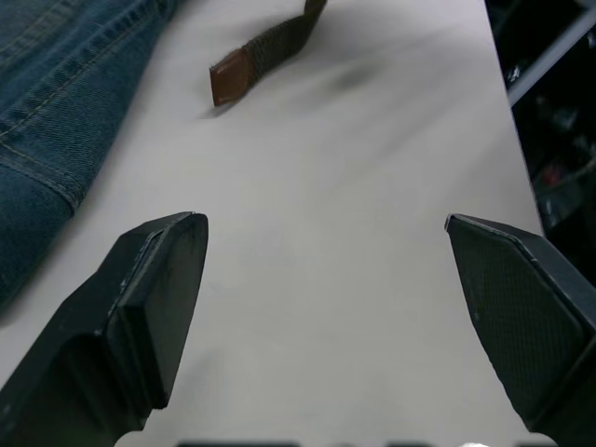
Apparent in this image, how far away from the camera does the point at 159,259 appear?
67 millimetres

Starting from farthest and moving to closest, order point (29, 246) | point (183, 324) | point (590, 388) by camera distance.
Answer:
1. point (29, 246)
2. point (183, 324)
3. point (590, 388)

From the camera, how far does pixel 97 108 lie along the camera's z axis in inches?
7.47

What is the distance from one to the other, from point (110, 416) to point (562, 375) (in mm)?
76

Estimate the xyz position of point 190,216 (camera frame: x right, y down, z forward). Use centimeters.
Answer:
(-2.5, -0.1, 8.6)

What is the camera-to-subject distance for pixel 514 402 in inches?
2.81

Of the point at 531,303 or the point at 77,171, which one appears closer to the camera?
the point at 531,303

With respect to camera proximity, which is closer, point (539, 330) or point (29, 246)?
point (539, 330)

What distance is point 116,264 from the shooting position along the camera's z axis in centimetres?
6.4

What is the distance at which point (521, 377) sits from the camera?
6.9 centimetres

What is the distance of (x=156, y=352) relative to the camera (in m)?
0.063

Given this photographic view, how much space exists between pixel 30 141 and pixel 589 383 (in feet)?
0.685

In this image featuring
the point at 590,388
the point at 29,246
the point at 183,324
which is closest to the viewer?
the point at 590,388

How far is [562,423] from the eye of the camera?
0.062 m

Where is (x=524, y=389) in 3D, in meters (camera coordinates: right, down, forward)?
(0.043, 0.032, 0.068)

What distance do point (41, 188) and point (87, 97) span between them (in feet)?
0.191

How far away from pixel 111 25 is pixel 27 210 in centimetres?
12.3

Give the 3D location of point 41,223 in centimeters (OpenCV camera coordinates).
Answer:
(-11.0, 0.0, 15.5)

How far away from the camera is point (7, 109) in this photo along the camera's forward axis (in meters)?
0.164

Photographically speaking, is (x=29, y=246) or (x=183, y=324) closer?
(x=183, y=324)

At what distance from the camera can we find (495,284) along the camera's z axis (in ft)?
0.251

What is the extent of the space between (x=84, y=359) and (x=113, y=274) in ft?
0.047

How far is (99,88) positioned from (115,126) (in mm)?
21
